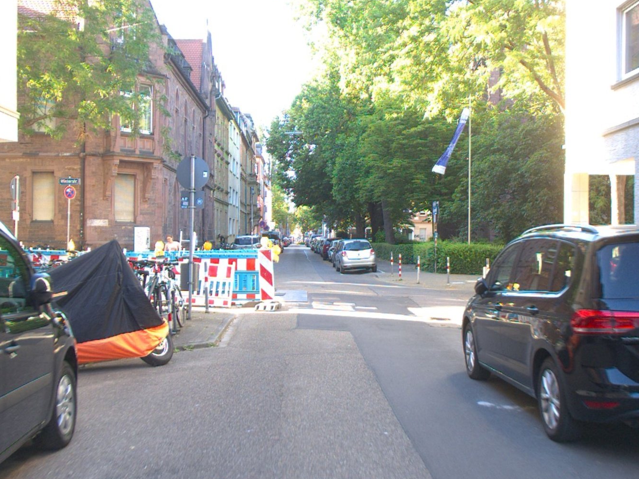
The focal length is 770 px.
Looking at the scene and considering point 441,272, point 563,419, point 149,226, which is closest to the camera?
point 563,419

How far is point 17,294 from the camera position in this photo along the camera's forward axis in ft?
16.1

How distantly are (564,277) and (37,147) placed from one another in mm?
29847

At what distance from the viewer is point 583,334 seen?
553 cm

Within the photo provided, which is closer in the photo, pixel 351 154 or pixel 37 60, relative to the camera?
pixel 37 60

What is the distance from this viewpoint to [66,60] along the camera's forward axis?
2422 centimetres

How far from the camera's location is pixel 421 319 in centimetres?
1533

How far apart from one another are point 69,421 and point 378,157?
3756cm

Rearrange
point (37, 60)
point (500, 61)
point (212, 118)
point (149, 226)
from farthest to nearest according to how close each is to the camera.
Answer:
point (212, 118), point (149, 226), point (37, 60), point (500, 61)

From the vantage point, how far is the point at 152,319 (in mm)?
9342

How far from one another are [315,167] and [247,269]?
48053mm

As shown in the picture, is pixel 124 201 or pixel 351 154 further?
pixel 351 154

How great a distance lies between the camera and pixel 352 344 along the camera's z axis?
11253 mm

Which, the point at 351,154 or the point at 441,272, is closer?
the point at 441,272

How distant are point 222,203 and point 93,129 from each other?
35.0 metres

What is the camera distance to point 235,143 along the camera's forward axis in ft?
246

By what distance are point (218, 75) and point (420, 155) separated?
17.2m

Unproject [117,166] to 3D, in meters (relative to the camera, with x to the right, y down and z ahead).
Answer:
(-8.42, -2.89, 32.11)

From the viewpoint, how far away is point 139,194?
111 feet

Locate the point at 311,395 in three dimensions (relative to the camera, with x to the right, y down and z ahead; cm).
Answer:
(-8, 148, 768)

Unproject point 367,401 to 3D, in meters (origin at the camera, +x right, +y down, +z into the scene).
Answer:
(0.45, 1.47, 7.34)

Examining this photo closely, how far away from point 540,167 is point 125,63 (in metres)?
17.6

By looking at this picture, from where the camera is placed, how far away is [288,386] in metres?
8.09
